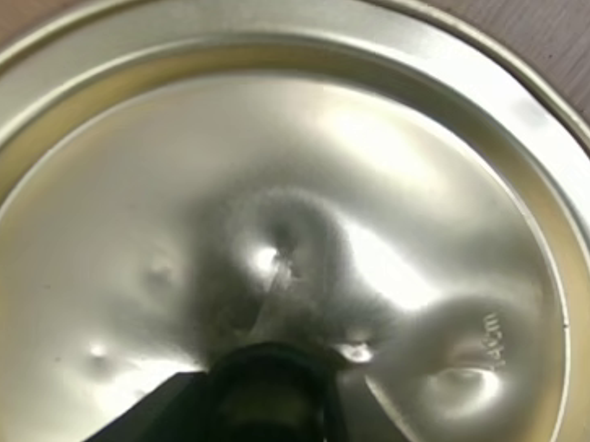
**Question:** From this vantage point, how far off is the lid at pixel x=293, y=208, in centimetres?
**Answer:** 13 centimetres

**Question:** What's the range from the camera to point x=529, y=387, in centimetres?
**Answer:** 14 centimetres

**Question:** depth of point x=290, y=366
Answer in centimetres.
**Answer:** 12 centimetres

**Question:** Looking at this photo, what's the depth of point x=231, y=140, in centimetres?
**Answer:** 13 centimetres

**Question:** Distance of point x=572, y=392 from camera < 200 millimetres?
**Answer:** yes

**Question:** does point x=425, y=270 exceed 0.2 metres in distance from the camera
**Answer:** no

